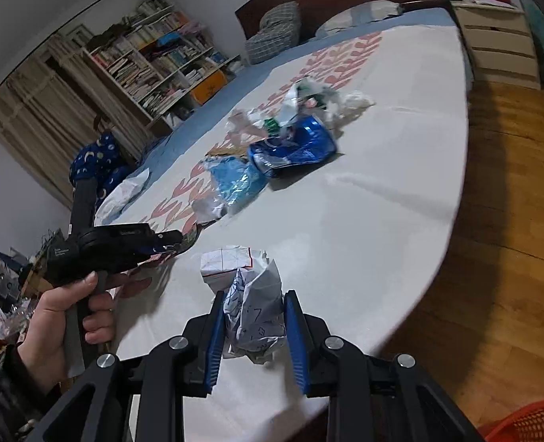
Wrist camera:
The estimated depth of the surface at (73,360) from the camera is 14.3 cm.
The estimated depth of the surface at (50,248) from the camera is 15.6 cm.
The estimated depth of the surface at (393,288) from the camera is 13.4 cm.
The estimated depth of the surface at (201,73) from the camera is 214.8 cm.
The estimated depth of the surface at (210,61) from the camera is 214.8 cm.
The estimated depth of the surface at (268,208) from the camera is 24.1 cm.
